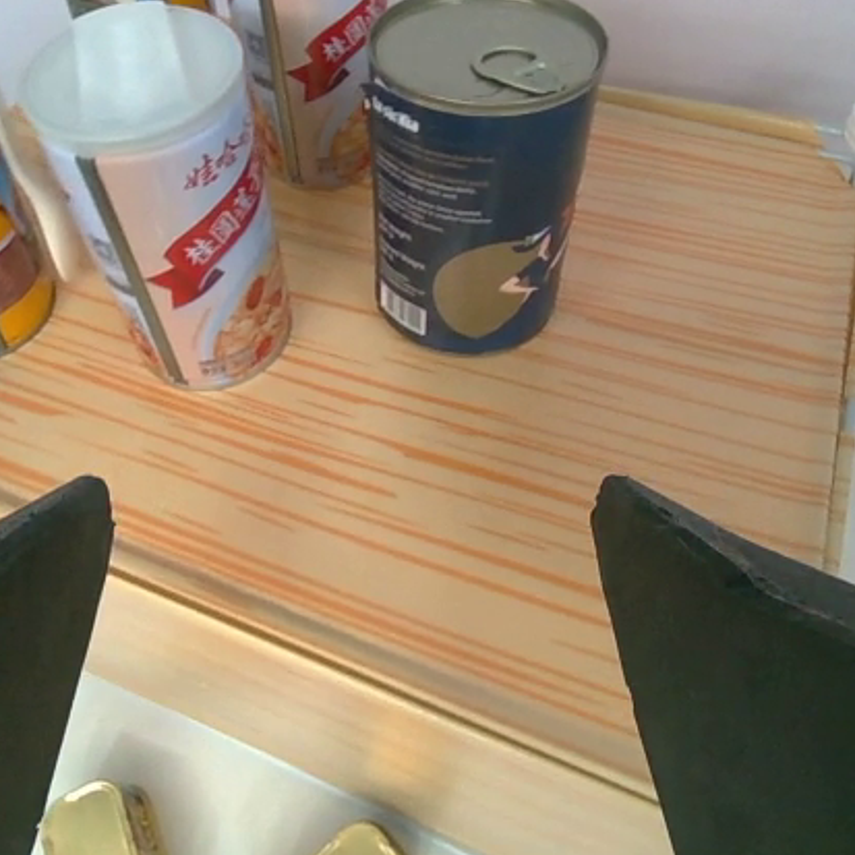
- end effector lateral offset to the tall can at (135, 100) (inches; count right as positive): -2
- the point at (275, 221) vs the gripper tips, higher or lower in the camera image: higher
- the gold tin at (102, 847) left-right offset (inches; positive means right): -6
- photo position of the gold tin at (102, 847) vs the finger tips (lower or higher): lower
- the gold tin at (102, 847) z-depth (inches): 18
